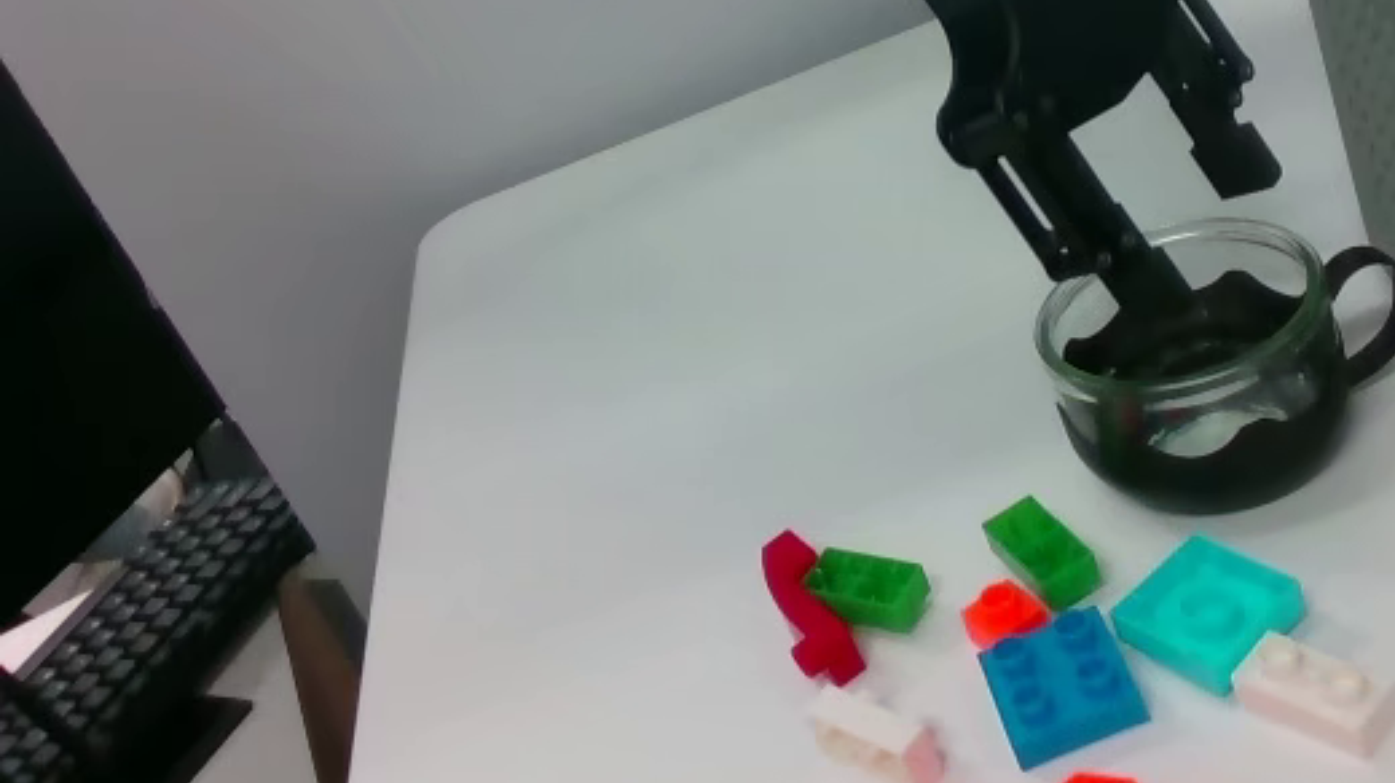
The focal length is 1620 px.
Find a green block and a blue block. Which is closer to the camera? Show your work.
Green block: pixel (1039, 551), depth ≈ 41.1 cm
Blue block: pixel (1063, 690), depth ≈ 37.3 cm
Comparison: 37.3 < 41.1
Closer to the camera: blue block
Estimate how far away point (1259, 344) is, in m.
0.431
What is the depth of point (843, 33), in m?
0.770
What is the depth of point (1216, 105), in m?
0.419
